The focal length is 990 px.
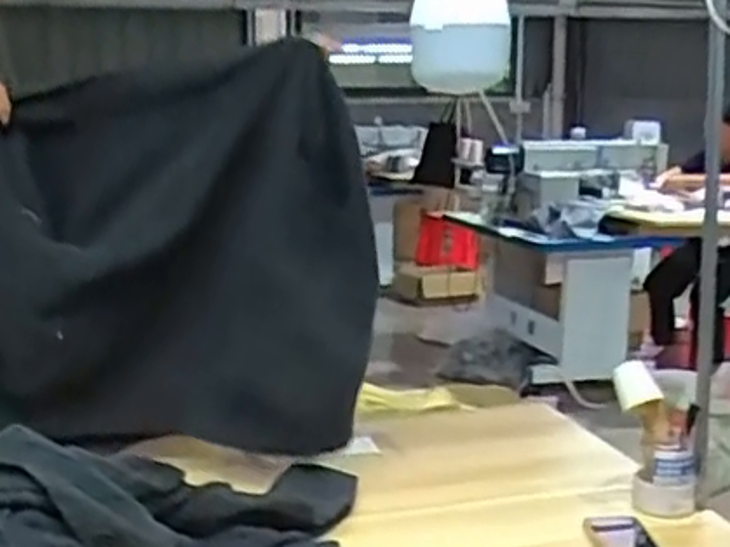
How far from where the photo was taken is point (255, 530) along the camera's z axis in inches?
49.69

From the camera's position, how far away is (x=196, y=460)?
1.570 metres

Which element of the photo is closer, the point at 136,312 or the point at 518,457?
the point at 136,312

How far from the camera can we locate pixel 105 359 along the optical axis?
1.466m

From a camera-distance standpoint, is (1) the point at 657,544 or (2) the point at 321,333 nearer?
(1) the point at 657,544

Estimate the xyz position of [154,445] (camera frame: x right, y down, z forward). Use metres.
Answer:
(-0.334, 0.272, 1.553)

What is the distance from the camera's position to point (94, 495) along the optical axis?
3.318 ft

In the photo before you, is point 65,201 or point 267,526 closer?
point 267,526

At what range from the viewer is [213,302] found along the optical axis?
1464 mm

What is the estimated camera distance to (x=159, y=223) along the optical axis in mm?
1447

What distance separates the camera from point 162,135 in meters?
1.432

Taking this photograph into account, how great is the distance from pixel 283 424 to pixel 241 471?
12.8 cm

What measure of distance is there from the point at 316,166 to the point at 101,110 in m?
0.331

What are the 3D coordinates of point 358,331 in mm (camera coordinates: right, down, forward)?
(-11, 88, 1492)

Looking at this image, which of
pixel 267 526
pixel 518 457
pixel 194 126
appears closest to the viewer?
pixel 267 526

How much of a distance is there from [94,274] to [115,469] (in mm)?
459

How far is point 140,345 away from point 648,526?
0.774 m

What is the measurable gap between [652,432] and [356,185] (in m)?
0.555

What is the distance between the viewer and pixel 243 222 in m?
1.439

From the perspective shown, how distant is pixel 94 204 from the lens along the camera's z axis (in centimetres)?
145.2

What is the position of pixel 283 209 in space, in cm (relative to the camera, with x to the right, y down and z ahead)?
(-12.0, -9.3, 144.2)

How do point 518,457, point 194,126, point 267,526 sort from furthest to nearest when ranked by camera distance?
point 518,457
point 194,126
point 267,526

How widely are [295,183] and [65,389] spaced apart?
47.2 centimetres
